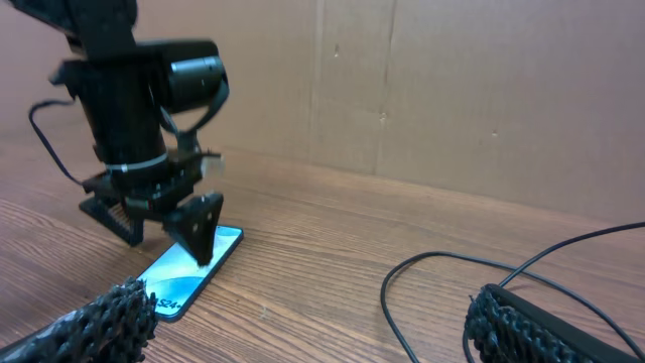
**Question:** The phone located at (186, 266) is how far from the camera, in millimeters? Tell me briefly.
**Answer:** From where the picture was taken, the phone located at (186, 266) is about 373mm away.

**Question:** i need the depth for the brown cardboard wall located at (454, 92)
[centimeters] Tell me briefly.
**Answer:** The brown cardboard wall located at (454, 92) lies at roughly 55.1cm from the camera.

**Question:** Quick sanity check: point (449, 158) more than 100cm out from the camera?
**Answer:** nope

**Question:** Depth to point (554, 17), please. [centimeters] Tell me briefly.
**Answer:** From where the picture was taken, point (554, 17) is about 46.7cm away.

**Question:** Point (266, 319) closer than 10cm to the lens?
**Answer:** nope

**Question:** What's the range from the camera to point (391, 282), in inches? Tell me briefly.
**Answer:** Measured from the camera, point (391, 282) is 14.7in away.

